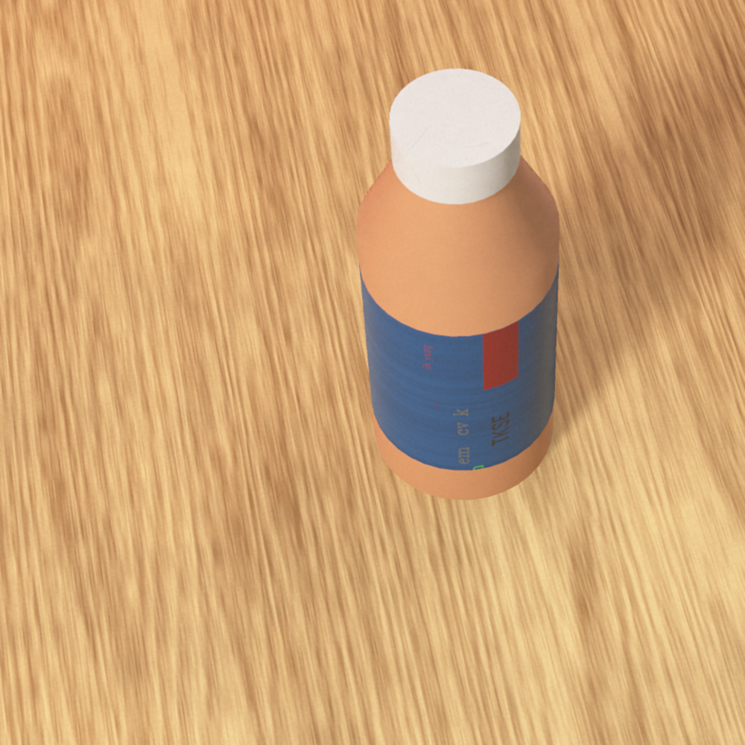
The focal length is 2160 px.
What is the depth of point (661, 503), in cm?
57.9
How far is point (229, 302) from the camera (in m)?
0.625
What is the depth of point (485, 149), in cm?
48.7
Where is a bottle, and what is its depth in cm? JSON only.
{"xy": [460, 291], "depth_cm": 50.9}
